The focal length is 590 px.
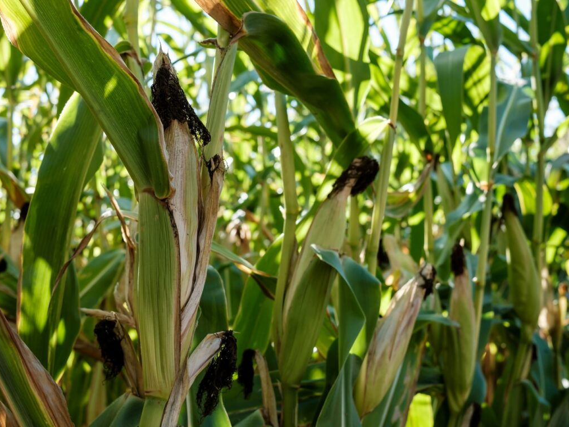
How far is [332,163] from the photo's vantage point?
926 mm

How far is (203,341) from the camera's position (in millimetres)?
615

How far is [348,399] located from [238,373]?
6.3 inches

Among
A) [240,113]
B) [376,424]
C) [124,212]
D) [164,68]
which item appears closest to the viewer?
[164,68]

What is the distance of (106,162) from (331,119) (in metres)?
1.58

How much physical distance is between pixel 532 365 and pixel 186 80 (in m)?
2.00

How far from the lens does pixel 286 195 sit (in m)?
0.91

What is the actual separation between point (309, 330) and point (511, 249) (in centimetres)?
64

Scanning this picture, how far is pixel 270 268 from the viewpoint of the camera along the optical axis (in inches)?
41.1

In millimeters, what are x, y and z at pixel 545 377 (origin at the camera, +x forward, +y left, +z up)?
(1443, -646, -407)

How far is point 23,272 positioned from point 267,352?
45 cm

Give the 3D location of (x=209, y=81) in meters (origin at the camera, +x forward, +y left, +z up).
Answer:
(1.47, 0.19, 0.33)

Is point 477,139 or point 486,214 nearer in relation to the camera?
point 486,214

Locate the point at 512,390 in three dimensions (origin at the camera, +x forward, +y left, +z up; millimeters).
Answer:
(1320, -516, -400)

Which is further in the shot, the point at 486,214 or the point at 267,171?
the point at 267,171

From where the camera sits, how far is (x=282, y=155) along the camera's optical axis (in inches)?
35.5

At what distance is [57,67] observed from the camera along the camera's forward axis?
60 cm

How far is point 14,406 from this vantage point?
2.01 ft

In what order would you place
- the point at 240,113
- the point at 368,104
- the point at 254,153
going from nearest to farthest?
the point at 368,104 < the point at 240,113 < the point at 254,153

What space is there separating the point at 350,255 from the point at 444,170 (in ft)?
1.12

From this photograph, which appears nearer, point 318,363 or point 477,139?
point 318,363

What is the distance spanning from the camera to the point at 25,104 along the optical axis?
2467 mm

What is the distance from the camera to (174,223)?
56 cm
